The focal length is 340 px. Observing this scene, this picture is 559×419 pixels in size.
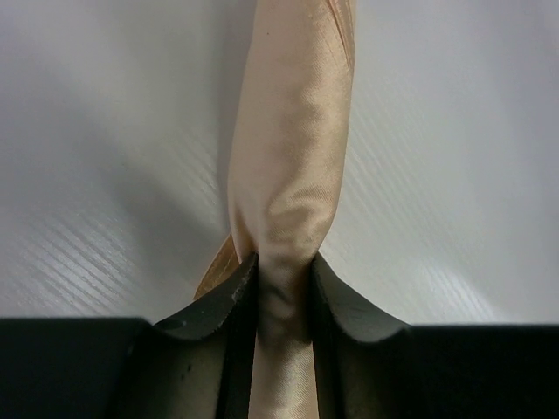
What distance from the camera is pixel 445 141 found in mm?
187

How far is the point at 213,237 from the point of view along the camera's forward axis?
0.146 meters

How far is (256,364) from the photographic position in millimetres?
134

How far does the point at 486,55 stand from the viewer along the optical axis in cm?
19.0

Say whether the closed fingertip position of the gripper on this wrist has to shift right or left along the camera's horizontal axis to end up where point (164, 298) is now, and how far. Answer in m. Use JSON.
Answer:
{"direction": "left", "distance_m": 0.048}

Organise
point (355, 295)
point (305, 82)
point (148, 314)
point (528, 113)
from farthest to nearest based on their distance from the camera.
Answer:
point (528, 113) > point (148, 314) > point (305, 82) > point (355, 295)

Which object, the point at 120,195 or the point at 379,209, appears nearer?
the point at 120,195

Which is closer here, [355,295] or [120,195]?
[355,295]

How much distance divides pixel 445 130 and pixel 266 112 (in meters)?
0.114

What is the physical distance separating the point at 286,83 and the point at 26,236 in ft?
0.350

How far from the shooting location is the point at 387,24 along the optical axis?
0.536 ft

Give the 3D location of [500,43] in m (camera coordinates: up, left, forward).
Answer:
(0.096, -0.123, 0.193)

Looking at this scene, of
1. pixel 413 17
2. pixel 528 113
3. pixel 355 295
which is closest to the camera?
pixel 355 295

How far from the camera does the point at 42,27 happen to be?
11.4cm

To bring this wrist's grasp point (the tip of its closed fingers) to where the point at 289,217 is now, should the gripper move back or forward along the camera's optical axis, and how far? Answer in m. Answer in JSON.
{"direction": "back", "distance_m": 0.025}

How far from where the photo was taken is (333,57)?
12.1 centimetres

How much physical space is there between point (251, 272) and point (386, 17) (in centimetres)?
13.7

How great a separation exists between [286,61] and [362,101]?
0.058 meters

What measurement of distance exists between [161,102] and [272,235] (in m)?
0.066

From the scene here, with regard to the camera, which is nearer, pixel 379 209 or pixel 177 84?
pixel 177 84

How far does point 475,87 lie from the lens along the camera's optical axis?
0.624 feet

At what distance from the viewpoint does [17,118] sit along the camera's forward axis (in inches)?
4.51

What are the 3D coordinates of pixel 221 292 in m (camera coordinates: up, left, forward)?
(-0.023, 0.018, 0.096)

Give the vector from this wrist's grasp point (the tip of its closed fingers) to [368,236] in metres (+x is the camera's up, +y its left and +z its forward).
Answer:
(0.005, -0.045, 0.027)

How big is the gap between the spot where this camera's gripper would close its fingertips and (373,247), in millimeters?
56

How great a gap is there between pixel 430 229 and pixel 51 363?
0.191 m

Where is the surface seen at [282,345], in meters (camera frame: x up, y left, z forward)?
(-0.051, 0.001, 0.130)
